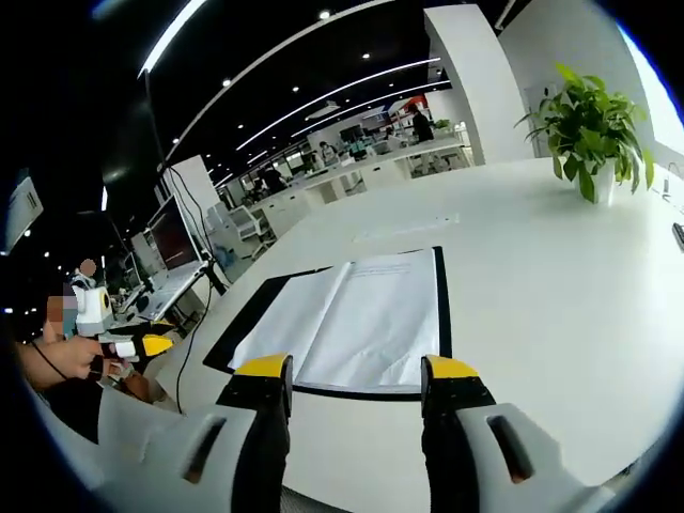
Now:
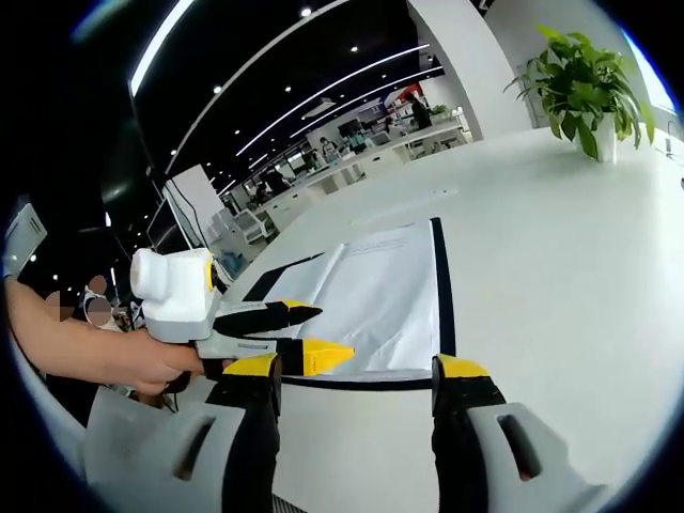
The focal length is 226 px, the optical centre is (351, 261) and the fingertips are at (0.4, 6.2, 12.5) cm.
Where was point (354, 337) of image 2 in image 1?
[365, 355]
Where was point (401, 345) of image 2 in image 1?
[409, 365]
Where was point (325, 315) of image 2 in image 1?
[335, 332]
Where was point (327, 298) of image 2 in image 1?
[336, 316]
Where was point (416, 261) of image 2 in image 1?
[420, 288]
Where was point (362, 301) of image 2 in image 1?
[371, 322]
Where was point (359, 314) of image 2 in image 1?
[368, 334]
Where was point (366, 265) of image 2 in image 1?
[372, 287]
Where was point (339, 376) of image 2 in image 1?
[353, 388]
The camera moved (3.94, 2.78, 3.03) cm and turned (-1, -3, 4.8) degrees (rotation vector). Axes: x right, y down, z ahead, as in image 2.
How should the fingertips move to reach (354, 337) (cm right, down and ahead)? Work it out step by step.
Match in image 1: (365, 355)
Lens distortion: too large to triangulate
Estimated depth ≈ 24.2 cm
Right of the camera ≈ 0.3 cm
Down from the camera ≈ 8.5 cm
Offset = (right, down, depth) - fingertips = (0.3, 8.5, 24.2) - (0.4, 6.2, 12.5) = (-0.1, 2.3, 11.7) cm
Would closing now pinch that exact spot? no
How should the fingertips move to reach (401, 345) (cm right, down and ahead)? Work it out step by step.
Match in image 1: (409, 365)
Lens distortion: too large to triangulate
Estimated depth ≈ 19.5 cm
Right of the camera ≈ 4.7 cm
Down from the camera ≈ 7.9 cm
Offset = (right, down, depth) - fingertips = (4.7, 7.9, 19.5) - (0.4, 6.2, 12.5) = (4.3, 1.7, 7.0) cm
Would closing now pinch that exact spot? no
